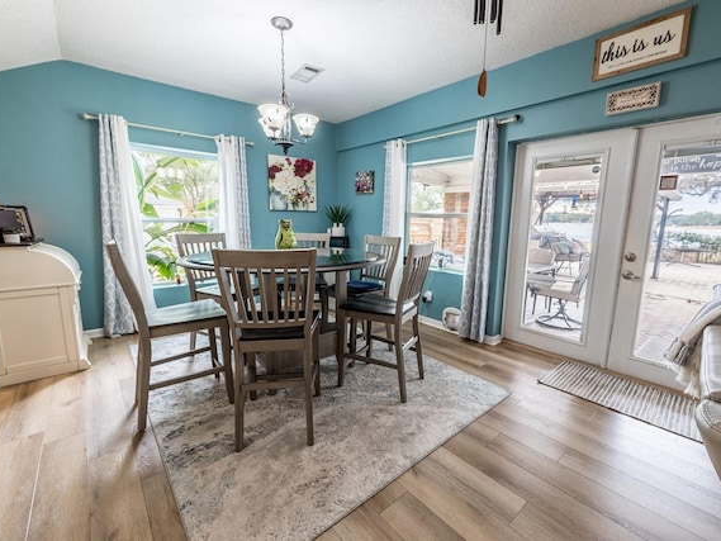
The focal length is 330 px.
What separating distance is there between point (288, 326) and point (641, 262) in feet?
8.43

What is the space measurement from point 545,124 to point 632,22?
2.48 feet

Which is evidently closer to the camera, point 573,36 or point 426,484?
point 426,484

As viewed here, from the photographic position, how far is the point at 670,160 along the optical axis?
2168 mm

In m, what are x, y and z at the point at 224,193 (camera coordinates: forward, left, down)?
(3.76, 1.52, -0.87)

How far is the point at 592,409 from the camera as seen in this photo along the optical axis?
6.65ft

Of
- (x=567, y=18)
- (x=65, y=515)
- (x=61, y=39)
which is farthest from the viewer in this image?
(x=61, y=39)

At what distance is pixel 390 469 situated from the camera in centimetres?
157

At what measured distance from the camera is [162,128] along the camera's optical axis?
11.2 ft

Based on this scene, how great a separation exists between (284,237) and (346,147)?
8.60 ft

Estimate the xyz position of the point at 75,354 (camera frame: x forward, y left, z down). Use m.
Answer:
(2.58, 2.15, 0.63)

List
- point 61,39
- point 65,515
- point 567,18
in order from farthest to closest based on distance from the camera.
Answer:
1. point 61,39
2. point 567,18
3. point 65,515

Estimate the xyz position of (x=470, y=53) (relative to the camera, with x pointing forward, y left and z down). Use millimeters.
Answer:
(2613, -906, -1765)

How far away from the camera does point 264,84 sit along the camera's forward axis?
337cm

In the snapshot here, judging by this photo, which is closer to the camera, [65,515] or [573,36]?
[65,515]

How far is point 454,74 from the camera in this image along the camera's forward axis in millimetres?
2979

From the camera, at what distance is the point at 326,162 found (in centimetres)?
470

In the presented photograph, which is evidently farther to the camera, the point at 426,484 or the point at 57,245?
the point at 57,245

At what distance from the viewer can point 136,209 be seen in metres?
3.29

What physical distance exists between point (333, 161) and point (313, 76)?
1641mm

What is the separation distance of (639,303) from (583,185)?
3.35 feet

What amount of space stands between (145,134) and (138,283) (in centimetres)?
148

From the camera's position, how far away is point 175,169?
3718mm
